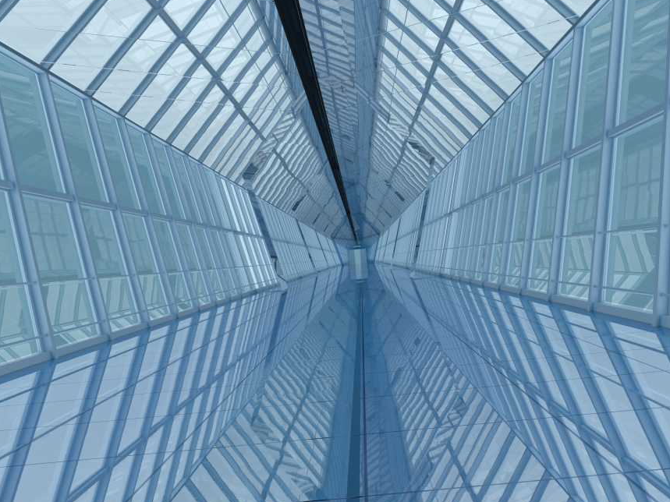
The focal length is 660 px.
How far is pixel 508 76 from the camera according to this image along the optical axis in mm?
13917

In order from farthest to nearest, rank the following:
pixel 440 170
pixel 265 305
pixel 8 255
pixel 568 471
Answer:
pixel 8 255 > pixel 440 170 > pixel 265 305 > pixel 568 471

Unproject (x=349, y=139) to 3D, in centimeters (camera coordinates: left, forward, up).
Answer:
(-34, 1621, 262)

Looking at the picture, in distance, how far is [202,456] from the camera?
12.7ft

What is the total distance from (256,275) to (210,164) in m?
4.71

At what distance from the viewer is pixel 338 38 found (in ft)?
27.1

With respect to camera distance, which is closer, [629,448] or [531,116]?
[629,448]

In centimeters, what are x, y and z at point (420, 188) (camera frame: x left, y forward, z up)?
(-494, 3897, 351)

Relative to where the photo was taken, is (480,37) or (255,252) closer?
(480,37)

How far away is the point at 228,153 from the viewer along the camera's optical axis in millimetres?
20021

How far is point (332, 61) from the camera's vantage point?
9.23 meters

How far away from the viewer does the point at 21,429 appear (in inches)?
197

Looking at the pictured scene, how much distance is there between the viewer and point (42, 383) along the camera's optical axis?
7160 mm

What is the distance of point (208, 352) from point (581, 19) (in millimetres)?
7866

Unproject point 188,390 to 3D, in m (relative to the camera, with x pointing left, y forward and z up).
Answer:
(1.16, 5.90, -1.04)

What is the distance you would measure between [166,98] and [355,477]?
10652mm

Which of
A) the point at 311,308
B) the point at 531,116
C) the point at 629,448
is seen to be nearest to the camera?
the point at 629,448

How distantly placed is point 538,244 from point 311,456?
2235 centimetres

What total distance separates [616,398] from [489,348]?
2455 mm

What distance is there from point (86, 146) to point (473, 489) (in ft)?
108

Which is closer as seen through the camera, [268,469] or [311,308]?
[268,469]

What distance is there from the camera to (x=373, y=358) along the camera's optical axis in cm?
668

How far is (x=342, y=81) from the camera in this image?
10.5 m
